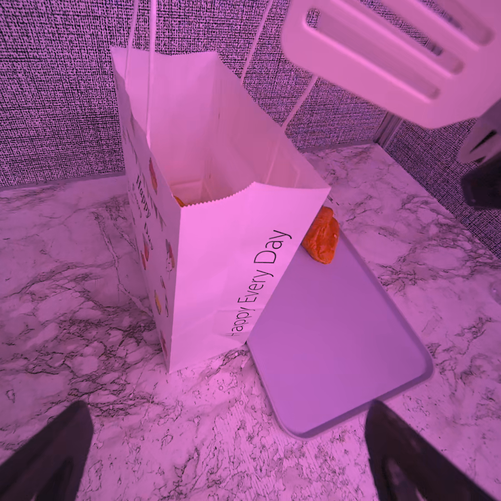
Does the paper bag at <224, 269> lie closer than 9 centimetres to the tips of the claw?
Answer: Nope
